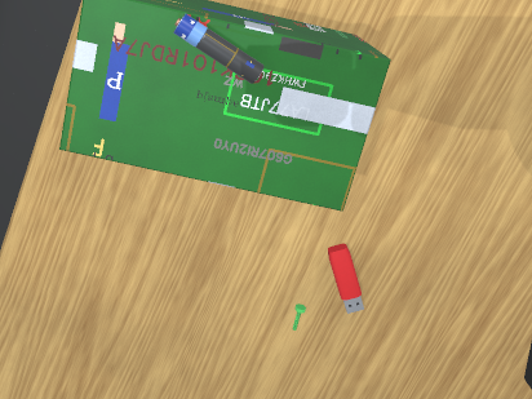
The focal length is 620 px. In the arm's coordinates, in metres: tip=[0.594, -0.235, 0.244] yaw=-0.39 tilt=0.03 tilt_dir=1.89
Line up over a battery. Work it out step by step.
Battery: at (218, 48)
Where the gripper would land: (223, 60)
Gap right in the picture ≈ -0.002 m
Gap up in the picture ≈ 0.006 m
Picture right, in the arm's axes = (cos(yaw), sin(yaw)) = (cos(-0.39), sin(-0.39)) = (0.925, -0.380)
Picture up, in the arm's axes = (-sin(yaw), cos(yaw)) = (0.380, 0.925)
Move = gap right · picture right + gap up · picture up = -0.002 · (0.925, -0.380) + 0.006 · (0.380, 0.925) = (0.000, 0.006) m
New position = tip + move = (0.594, -0.235) + (0.000, 0.006) = (0.594, -0.229) m
Length of the move = √(0.000² + 0.006²) = 0.006 m
Already lined up (within 0.02 m)? 0.006 < 0.02, so yes
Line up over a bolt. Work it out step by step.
Bolt: at (300, 311)
Where the gripper would land: (223, 60)
Gap right in the picture ≈ 0.054 m
Gap up in the picture ≈ -0.190 m
Picture right, in the arm's axes = (cos(yaw), sin(yaw)) = (cos(-0.39), sin(-0.39)) = (0.925, -0.380)
Picture up, in the arm's axes = (-sin(yaw), cos(yaw)) = (0.380, 0.925)
Move = gap right · picture right + gap up · picture up = 0.054 · (0.925, -0.380) + (-0.190) · (0.380, 0.925) = (-0.022, -0.196) m
New position = tip + move = (0.594, -0.235) + (-0.022, -0.196) = (0.572, -0.431) m
Length of the move = √((-0.022)² + (-0.196)²) = 0.197 m
Already lined up (within 0.02 m)? 0.197 ≥ 0.02, so no
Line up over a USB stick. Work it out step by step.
USB stick: at (345, 278)
Where the gripper would land: (223, 60)
Gap right in the picture ≈ 0.083 m
Gap up in the picture ≈ -0.162 m
Picture right, in the arm's axes = (cos(yaw), sin(yaw)) = (cos(-0.39), sin(-0.39)) = (0.925, -0.380)
Picture up, in the arm's axes = (-sin(yaw), cos(yaw)) = (0.380, 0.925)
Move = gap right · picture right + gap up · picture up = 0.083 · (0.925, -0.380) + (-0.162) · (0.380, 0.925) = (0.015, -0.181) m
New position = tip + move = (0.594, -0.235) + (0.015, -0.181) = (0.609, -0.416) m
Length of the move = √(0.015² + (-0.181)²) = 0.182 m
Already lined up (within 0.02 m)? 0.182 ≥ 0.02, so no
